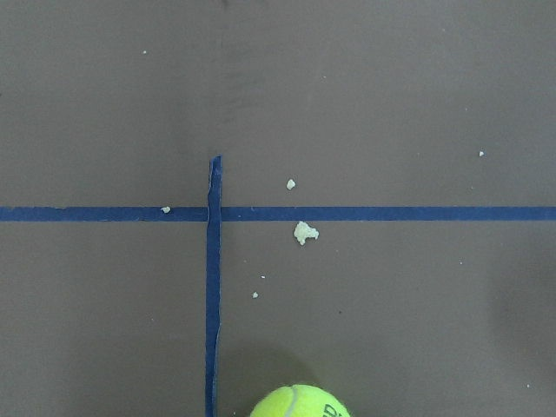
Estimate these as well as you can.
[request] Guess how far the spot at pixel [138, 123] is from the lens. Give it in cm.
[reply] Approximately 27.4 centimetres.
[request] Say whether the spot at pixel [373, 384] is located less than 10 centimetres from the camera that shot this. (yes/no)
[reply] no
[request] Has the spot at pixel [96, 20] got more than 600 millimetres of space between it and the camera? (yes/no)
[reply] no
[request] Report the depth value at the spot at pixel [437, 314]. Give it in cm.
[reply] About 27.8 centimetres.
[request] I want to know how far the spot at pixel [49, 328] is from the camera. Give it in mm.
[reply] Roughly 266 millimetres.
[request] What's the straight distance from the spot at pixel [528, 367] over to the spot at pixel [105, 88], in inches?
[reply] About 13.8 inches apart.
